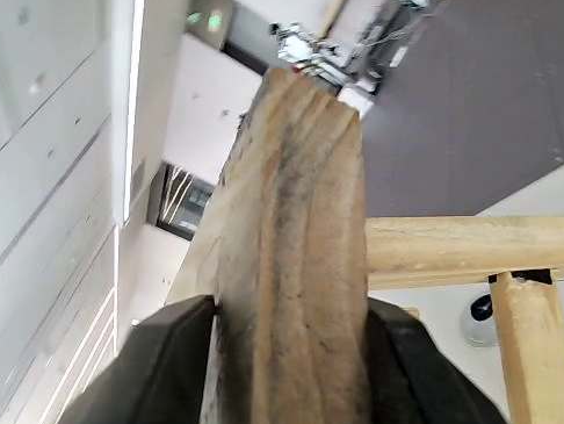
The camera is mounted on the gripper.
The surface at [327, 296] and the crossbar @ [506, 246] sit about 8.8 cm from each other.
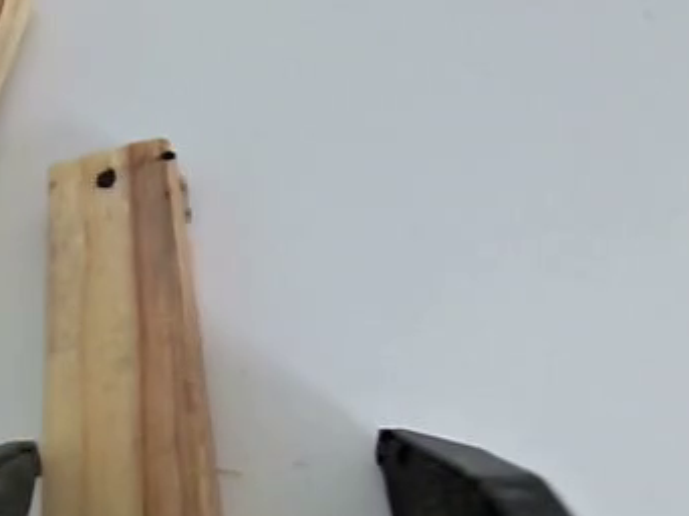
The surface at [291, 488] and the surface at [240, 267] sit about 4.5 cm from each other.
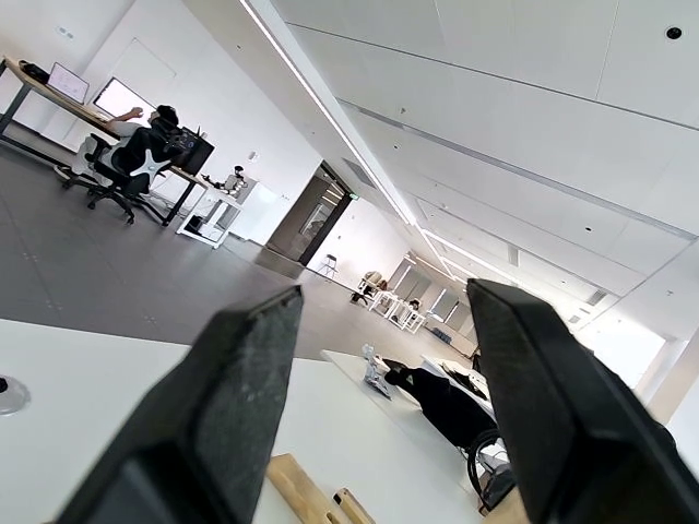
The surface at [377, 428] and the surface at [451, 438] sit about 34.2 cm from each other.
